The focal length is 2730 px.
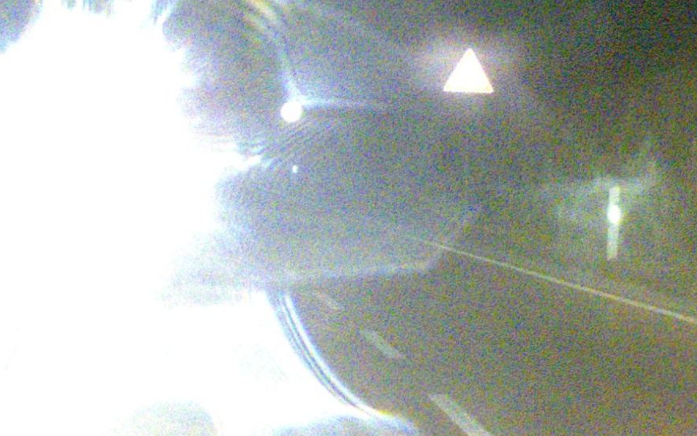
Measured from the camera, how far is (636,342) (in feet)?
153

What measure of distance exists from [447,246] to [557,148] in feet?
8.19

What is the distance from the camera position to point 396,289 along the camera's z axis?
153 feet

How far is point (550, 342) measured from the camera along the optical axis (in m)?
46.6

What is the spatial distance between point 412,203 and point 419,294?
155 cm

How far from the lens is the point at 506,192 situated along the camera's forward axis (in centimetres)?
4676

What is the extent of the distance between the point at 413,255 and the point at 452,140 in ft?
6.76

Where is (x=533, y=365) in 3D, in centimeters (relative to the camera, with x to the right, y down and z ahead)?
(315, 249, 4668)

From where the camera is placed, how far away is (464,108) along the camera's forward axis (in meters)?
46.8

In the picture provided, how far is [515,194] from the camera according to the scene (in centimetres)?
4673

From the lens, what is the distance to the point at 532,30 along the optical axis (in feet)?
153

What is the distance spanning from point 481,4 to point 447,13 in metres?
0.59

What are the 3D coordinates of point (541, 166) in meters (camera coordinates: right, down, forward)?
(3.30, -0.87, 46.73)

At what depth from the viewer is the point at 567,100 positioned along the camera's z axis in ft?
153

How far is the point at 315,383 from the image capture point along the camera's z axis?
17.8 meters

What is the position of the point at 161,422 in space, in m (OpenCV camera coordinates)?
(-1.06, 1.15, 15.47)
